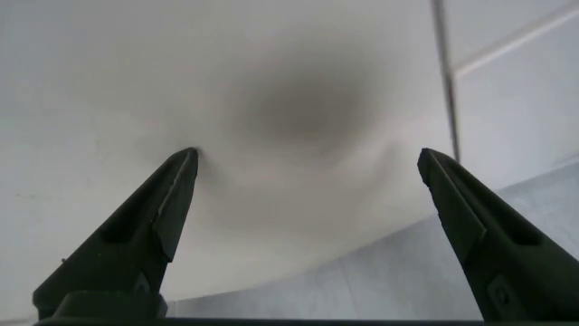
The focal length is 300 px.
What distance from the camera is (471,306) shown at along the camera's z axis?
0.523 meters

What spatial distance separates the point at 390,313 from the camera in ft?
1.923
